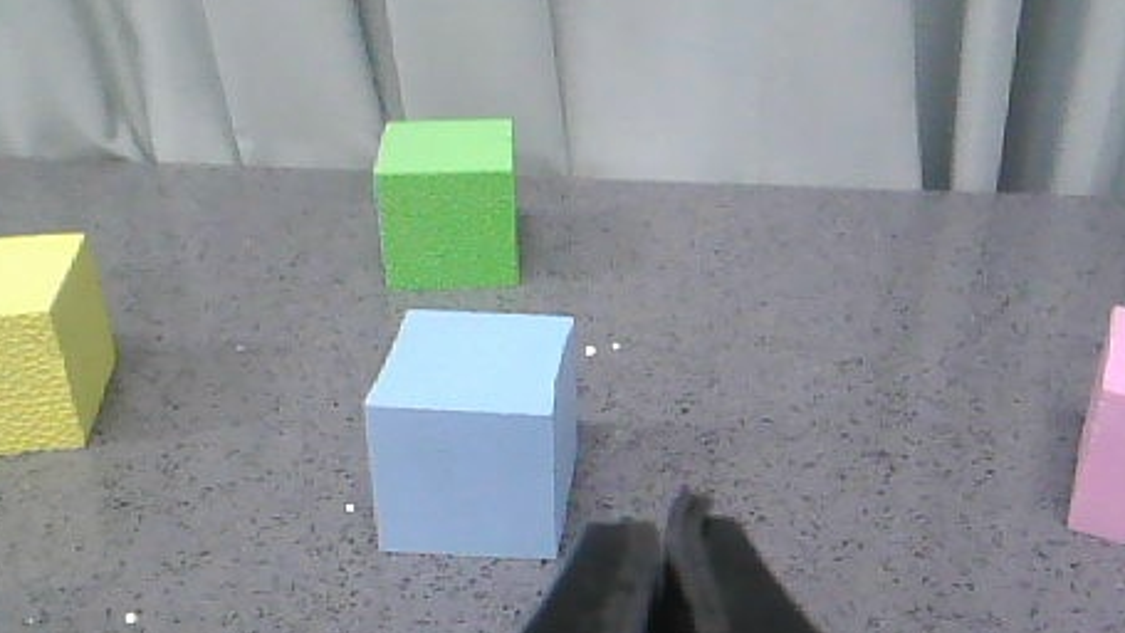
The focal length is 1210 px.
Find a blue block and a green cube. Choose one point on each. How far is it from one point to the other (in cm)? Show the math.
Blue block: pixel (471, 409), depth ≈ 37.7 cm
Green cube: pixel (443, 174), depth ≈ 53.6 cm
Offset across the image ≈ 9.9 cm
Depth offset = 53.6 − 37.7 = 15.9 cm
Total distance = √(offset across the image² + depth offset²) = √(9.9² + 15.9²) = 18.7 cm
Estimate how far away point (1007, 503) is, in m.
0.438
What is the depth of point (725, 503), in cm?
43.6
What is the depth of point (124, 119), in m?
0.691
